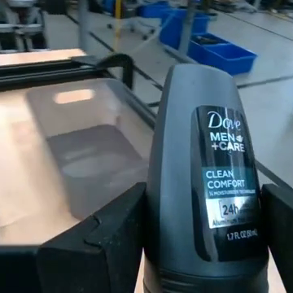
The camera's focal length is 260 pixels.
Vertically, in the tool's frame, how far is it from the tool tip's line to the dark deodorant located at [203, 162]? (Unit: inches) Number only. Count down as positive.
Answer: -0.8
